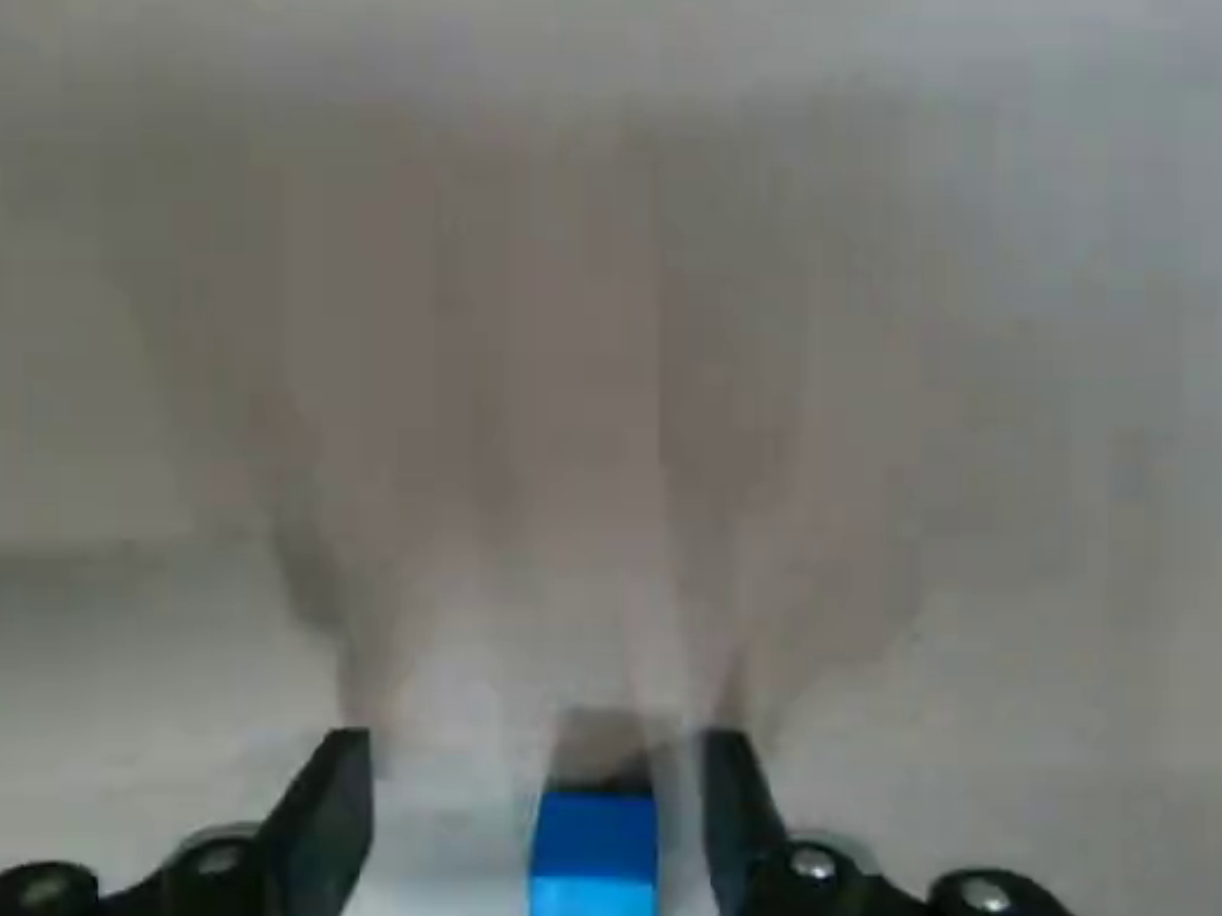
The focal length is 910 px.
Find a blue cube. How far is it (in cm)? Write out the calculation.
Position in the image: (594, 898)
Edge pixels: (531, 887), (655, 887)
Size in the image = 655 - 531 = 124 px
Physical size: about 1.9 cm
Depth = focal length * physical size / size in the image = 910 * 1.9 / 124 = 13.9 cm
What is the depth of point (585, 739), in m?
0.153
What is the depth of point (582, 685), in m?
0.150
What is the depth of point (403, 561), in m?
0.145
